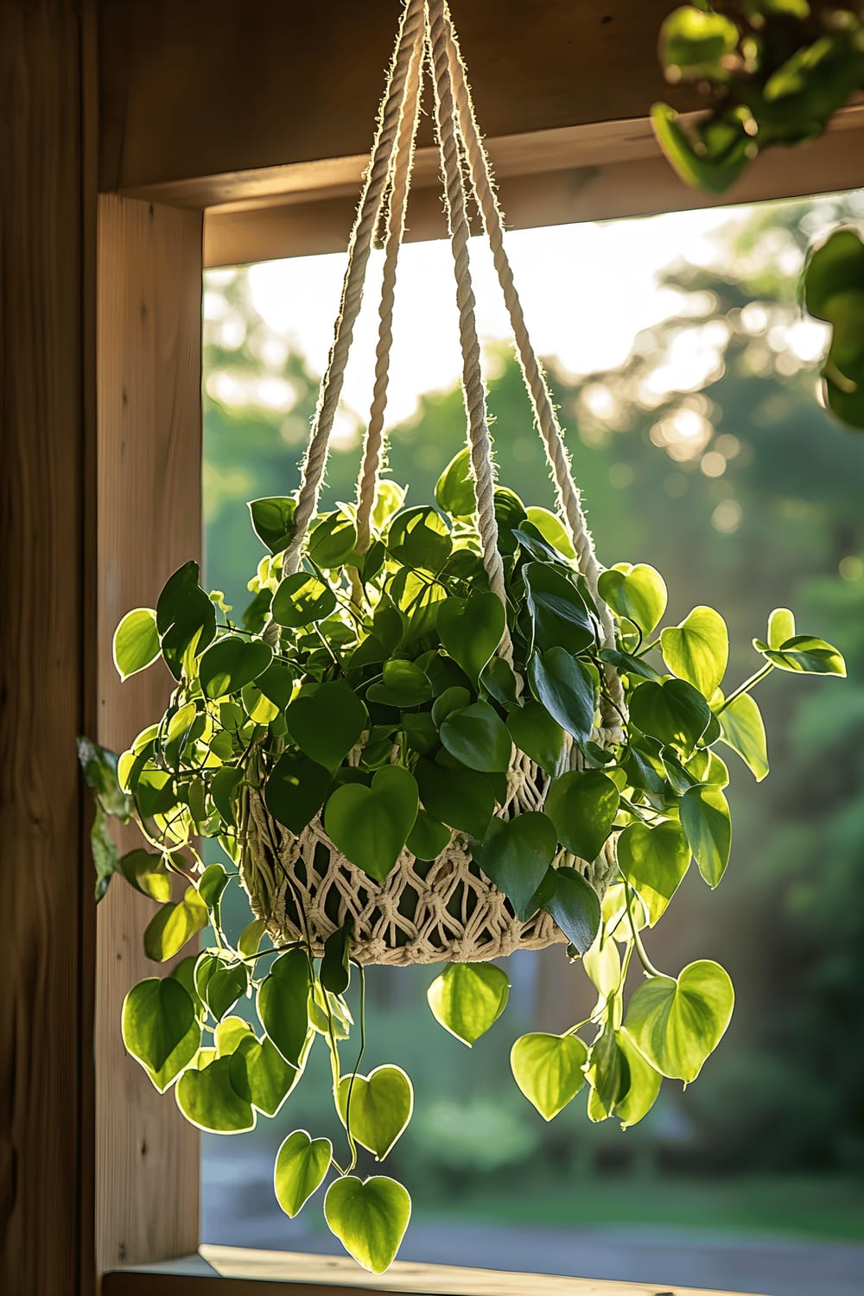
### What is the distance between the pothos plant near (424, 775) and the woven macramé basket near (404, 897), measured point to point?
0.10 metres

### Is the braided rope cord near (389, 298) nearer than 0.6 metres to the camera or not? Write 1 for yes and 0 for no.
0

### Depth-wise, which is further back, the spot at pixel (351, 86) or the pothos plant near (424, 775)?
the spot at pixel (351, 86)

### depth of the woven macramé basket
1.34 metres

